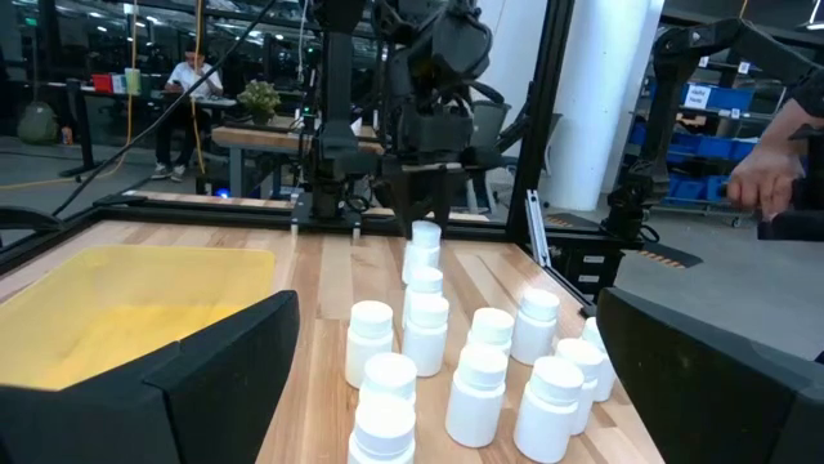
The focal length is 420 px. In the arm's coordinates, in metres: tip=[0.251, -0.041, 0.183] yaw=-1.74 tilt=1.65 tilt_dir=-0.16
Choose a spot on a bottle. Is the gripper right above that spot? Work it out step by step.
Bottle: at (547, 411)
Spot straight below the gripper: below the image
Gap right in the image ≈ 0.103 m
Gap up in the image ≈ 0.156 m
Image right, in the arm's axes = (cos(yaw), sin(yaw)) = (cos(-1.74), sin(-1.74)) = (-0.168, -0.986)
Image up, in the arm's axes = (-sin(yaw), cos(yaw)) = (0.986, -0.168)
Move = gap right * image right + gap up * image up = 0.103 * (-0.168, -0.986) + 0.156 * (0.986, -0.168) = (0.137, -0.128) m
Target = tip + move = (0.251, -0.041) + (0.137, -0.128) = (0.388, -0.169) m
Length of the move = sqrt(0.137^2 + (-0.128)^2) = 0.187 m
Lined up (within 0.02 m)? 0.187 >= 0.02, so no
